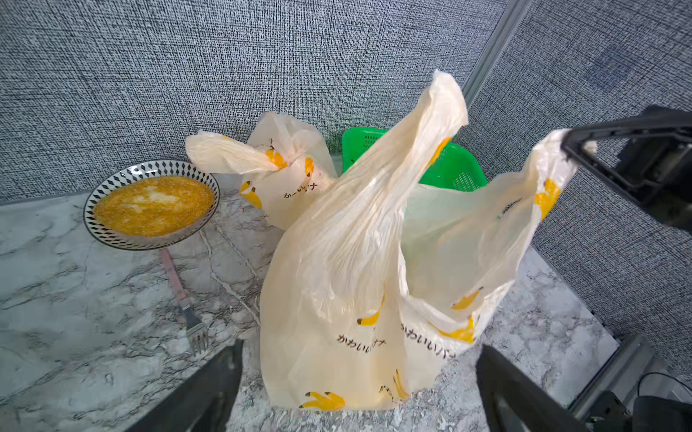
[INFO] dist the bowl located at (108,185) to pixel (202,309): 29 cm
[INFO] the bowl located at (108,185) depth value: 44 cm
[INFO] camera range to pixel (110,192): 43 cm
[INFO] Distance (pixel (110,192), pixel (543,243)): 102 cm
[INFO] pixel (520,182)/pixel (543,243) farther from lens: pixel (543,243)
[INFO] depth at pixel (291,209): 36 cm
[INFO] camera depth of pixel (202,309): 39 cm
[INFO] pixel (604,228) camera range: 58 cm
